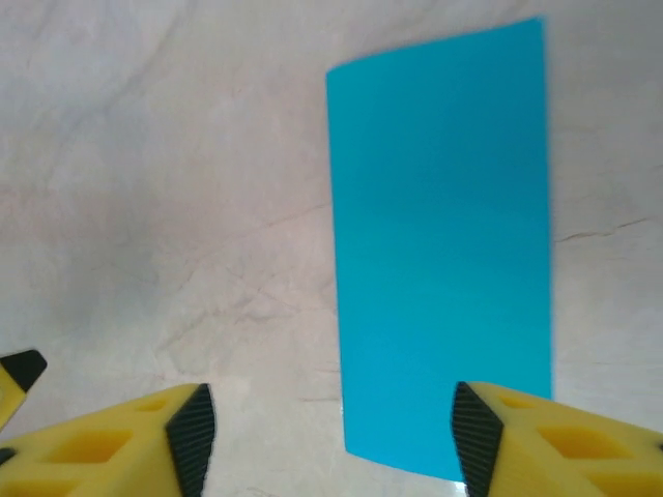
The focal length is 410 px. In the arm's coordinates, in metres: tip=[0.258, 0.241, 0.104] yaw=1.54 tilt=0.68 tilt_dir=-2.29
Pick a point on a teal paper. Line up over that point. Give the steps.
Teal paper: at (438, 132)
Going straight down, the gripper lands at: (454, 319)
Gap right in the image ≈ -0.007 m
Gap up in the image ≈ 0.082 m
Image right, in the arm's axes = (cos(yaw), sin(yaw)) = (cos(1.54), sin(1.54)) = (0.031, 1.000)
Image up, in the arm's axes = (-sin(yaw), cos(yaw)) = (-1.000, 0.031)
Move = gap right · image right + gap up · image up = -0.007 · (0.031, 1.000) + 0.082 · (-1.000, 0.031) = (-0.082, -0.004) m
Target = tip + move = (0.258, 0.241) + (-0.082, -0.004) = (0.176, 0.237) m
Distance to move = √((-0.082)² + (-0.004)²) = 0.082 m
Lined up before moving (within 0.02 m)? 0.082 ≥ 0.02, so no
